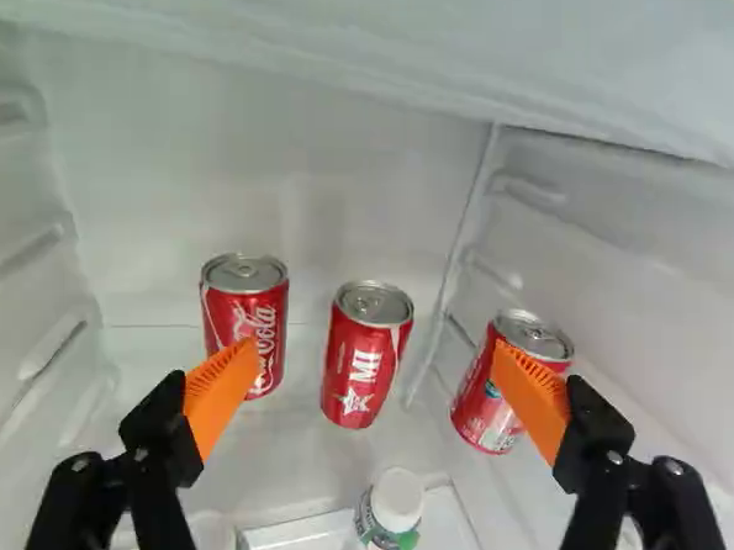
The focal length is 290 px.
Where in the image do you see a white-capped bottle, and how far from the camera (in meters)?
[397, 502], 0.216 meters

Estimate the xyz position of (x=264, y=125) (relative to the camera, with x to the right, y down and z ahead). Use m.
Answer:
(-0.083, -0.121, 0.244)

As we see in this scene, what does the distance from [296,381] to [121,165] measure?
288 millimetres

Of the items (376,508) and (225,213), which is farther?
(225,213)

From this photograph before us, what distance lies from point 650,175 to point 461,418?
0.210m

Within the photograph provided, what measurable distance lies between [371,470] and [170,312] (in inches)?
11.57

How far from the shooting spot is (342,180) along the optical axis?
279 millimetres

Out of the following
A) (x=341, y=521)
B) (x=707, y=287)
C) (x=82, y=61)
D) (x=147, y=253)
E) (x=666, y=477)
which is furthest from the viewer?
(x=341, y=521)

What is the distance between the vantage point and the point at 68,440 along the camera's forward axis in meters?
0.245

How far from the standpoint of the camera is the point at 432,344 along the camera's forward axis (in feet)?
1.341

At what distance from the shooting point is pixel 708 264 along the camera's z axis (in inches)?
5.86

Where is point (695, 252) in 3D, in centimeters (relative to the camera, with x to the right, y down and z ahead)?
(18.5, -1.3, 15.4)

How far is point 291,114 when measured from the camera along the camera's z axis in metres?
0.244

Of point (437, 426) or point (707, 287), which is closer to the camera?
point (707, 287)

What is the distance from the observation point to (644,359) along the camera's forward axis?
17.7cm

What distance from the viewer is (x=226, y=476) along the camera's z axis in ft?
1.083

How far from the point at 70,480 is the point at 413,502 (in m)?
0.208

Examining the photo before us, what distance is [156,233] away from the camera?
263mm

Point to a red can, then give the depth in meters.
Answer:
[367,358], 0.190 meters
